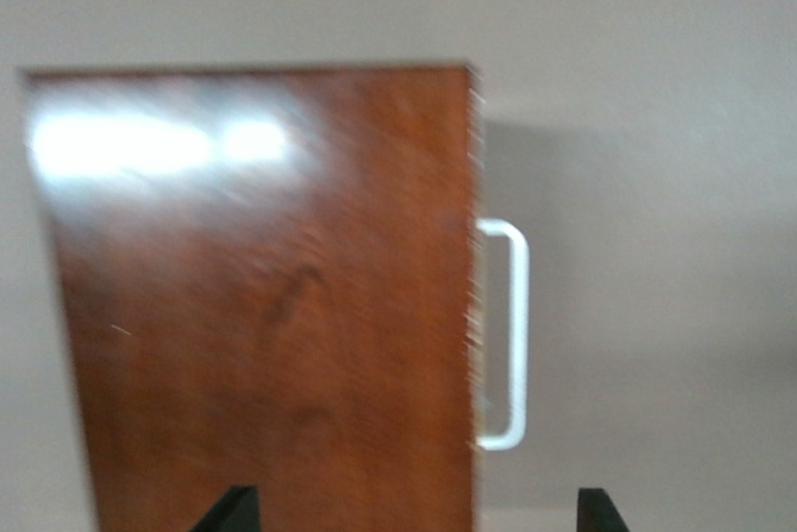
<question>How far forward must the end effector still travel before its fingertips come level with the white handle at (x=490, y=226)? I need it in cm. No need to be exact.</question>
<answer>About 37 cm</answer>
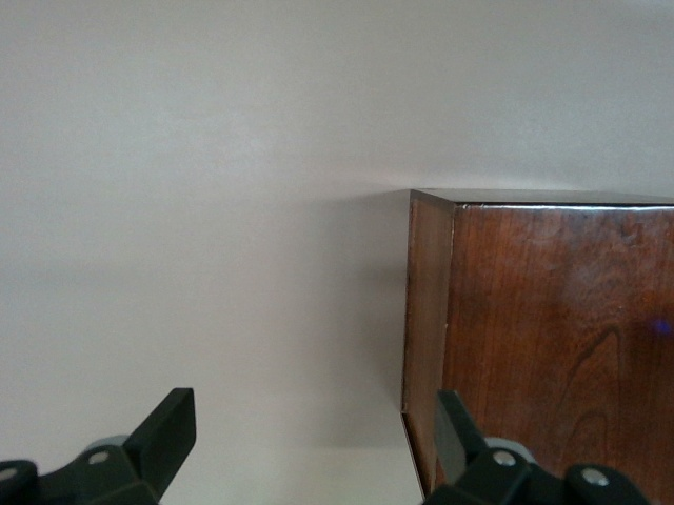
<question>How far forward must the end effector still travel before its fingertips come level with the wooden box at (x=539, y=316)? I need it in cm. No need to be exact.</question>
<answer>About 21 cm</answer>
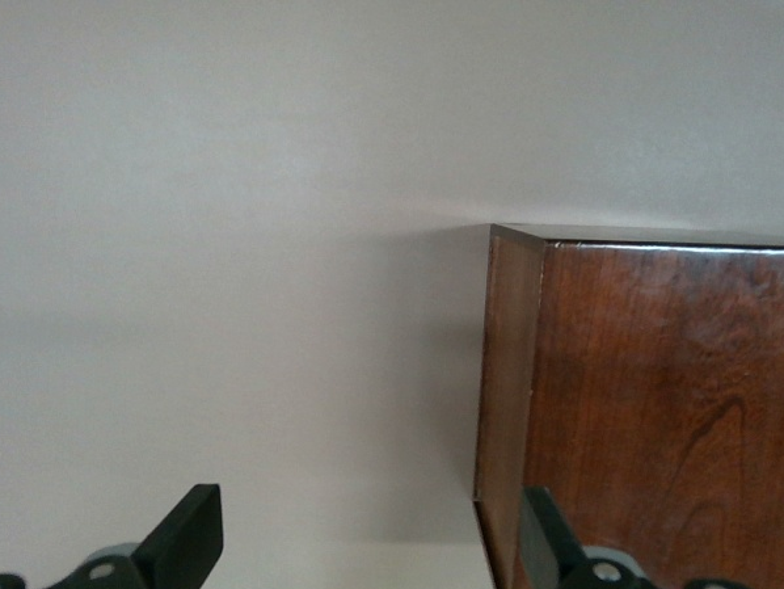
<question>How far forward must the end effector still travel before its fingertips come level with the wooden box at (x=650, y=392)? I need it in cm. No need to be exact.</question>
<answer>About 22 cm</answer>
